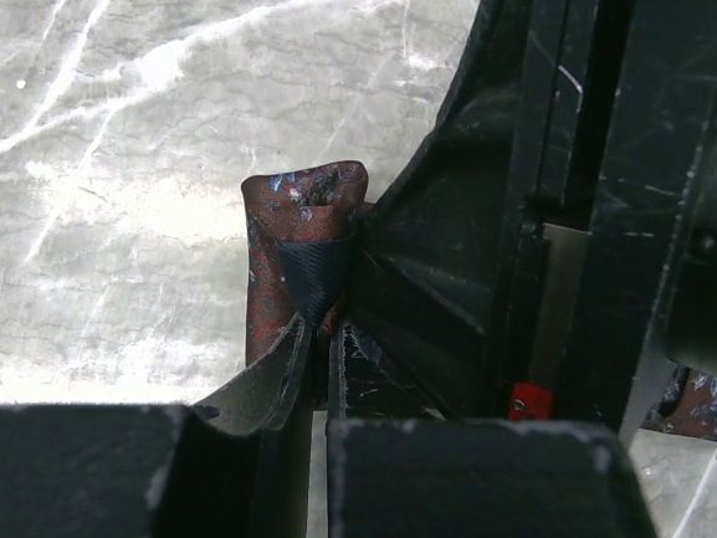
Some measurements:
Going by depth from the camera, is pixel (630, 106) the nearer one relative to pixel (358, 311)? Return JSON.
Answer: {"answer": true}
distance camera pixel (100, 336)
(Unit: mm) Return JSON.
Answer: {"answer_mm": 158}
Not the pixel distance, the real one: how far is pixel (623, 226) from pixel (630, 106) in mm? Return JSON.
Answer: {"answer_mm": 15}
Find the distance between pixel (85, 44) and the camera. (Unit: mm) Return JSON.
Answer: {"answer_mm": 161}
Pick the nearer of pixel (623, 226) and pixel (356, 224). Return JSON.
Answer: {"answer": "pixel (623, 226)"}
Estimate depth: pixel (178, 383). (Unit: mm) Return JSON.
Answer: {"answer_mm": 162}
